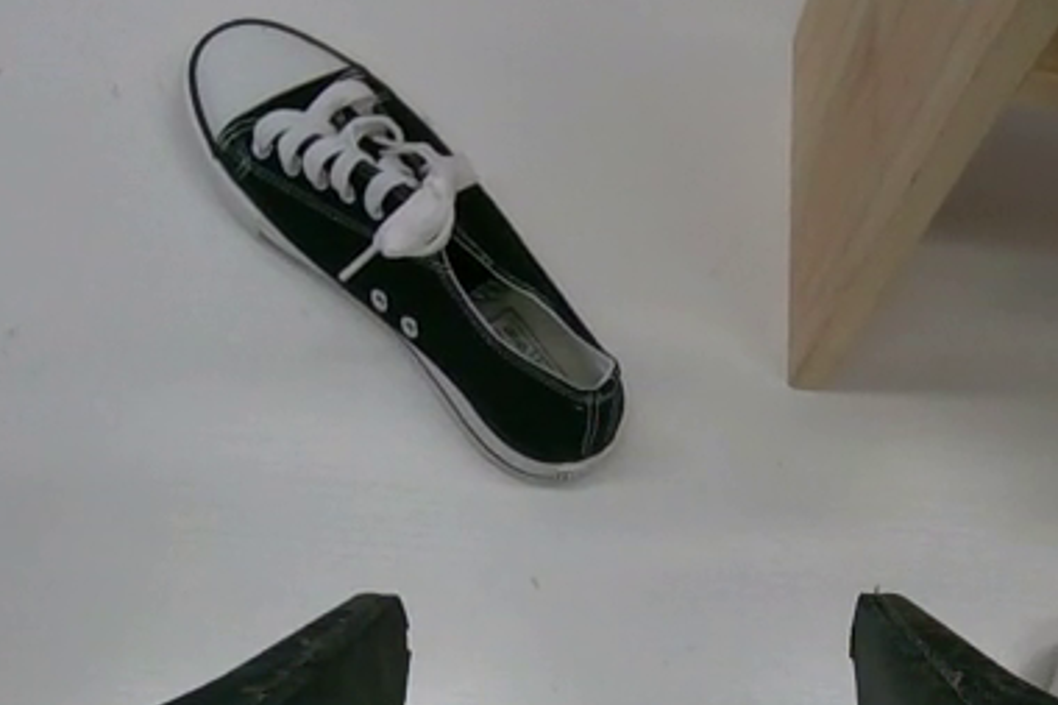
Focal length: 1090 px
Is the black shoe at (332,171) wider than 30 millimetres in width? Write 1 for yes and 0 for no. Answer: 1
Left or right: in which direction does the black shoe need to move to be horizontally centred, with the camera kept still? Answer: right
